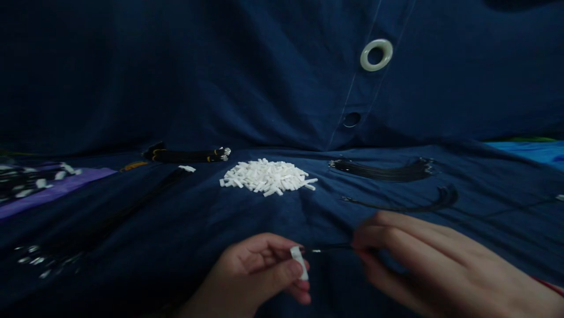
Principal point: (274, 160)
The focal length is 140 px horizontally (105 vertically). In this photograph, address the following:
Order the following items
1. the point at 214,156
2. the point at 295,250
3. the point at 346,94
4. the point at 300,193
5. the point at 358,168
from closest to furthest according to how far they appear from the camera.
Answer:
the point at 295,250
the point at 300,193
the point at 346,94
the point at 358,168
the point at 214,156

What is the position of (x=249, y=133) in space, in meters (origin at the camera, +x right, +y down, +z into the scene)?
(-0.076, -0.109, 0.425)

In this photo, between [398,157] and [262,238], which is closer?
[262,238]

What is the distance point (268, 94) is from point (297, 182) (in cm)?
29.5

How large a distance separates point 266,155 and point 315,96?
254 mm

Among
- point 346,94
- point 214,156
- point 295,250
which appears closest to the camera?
point 295,250

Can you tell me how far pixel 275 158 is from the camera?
448 millimetres

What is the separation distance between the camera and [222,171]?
392mm

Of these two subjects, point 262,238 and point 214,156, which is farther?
point 214,156

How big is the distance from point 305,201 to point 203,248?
0.194m

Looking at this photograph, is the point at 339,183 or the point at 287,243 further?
the point at 339,183

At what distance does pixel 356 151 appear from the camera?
47.4 centimetres

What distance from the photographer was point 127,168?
0.383 meters

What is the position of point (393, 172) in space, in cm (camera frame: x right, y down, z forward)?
(32.6, 4.3, 38.4)

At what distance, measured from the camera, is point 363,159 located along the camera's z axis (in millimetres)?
440

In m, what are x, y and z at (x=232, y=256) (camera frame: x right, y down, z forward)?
(-0.042, 0.129, 0.142)

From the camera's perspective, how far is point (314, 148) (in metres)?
0.439

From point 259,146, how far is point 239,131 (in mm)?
92

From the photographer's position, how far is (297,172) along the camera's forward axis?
362mm

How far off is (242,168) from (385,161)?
431mm

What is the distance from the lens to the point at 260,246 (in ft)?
0.486

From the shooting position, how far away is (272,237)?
15.4 centimetres

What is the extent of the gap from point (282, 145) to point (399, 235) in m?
0.383
